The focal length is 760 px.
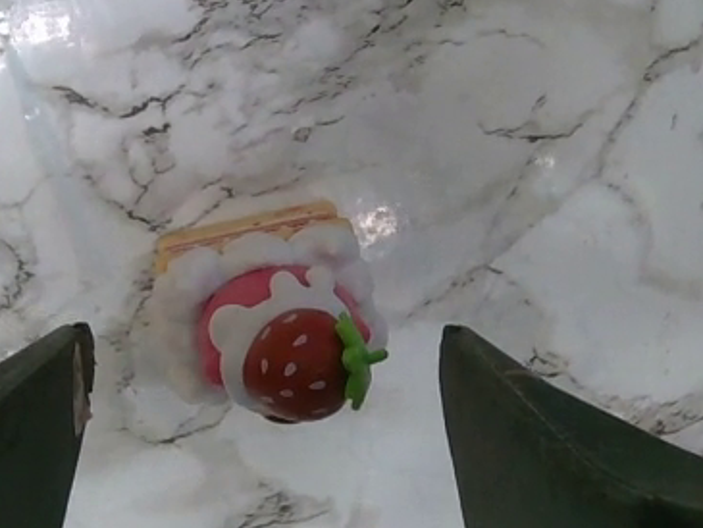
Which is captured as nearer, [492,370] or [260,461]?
[492,370]

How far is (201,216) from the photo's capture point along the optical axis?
0.639 ft

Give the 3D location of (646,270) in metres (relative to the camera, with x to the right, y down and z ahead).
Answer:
(0.088, 0.002, 0.233)

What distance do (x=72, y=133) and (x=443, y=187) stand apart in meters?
0.099

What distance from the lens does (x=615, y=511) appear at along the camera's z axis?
7.2 cm

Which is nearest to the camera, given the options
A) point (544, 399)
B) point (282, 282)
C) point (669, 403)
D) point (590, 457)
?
point (590, 457)

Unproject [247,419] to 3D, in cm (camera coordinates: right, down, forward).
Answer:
(-3.0, 4.4, 21.3)

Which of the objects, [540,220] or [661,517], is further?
[540,220]

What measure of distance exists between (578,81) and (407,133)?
0.167 feet

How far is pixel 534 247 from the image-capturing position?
22.2 centimetres

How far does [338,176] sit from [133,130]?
5.4 cm

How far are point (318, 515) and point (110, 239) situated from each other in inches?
4.06

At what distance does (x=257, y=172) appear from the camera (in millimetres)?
196

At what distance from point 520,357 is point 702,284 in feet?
0.202

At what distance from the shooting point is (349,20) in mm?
192

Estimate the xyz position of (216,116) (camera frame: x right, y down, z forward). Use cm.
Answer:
(-3.4, -3.7, 18.9)

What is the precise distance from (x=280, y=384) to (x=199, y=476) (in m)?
0.080

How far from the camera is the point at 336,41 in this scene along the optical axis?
0.192 metres

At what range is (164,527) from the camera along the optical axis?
0.215 metres

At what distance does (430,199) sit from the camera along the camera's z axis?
210 mm

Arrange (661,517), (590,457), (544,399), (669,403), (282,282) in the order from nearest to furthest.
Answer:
(661,517), (590,457), (544,399), (282,282), (669,403)

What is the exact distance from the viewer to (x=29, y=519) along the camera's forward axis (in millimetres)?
112
